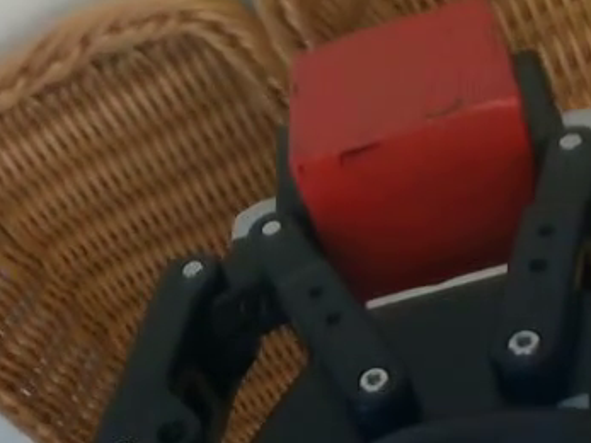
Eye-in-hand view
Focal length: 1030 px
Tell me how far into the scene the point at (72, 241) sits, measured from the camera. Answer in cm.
45.1 centimeters
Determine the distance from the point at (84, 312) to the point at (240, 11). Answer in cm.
20.5 centimeters
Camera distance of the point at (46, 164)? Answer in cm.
42.4 centimeters
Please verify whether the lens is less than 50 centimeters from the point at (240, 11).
Yes
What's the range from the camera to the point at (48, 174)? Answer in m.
0.428 meters
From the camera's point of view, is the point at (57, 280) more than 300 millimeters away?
Yes
